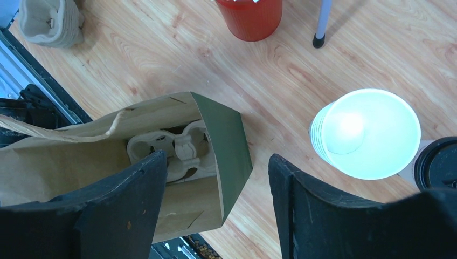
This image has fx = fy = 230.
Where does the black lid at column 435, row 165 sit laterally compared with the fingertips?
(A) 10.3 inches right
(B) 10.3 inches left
A
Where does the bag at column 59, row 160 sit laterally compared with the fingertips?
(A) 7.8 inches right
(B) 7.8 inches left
B
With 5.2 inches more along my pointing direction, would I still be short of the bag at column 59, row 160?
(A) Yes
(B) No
B
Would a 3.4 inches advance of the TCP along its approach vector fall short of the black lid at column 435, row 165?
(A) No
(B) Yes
A
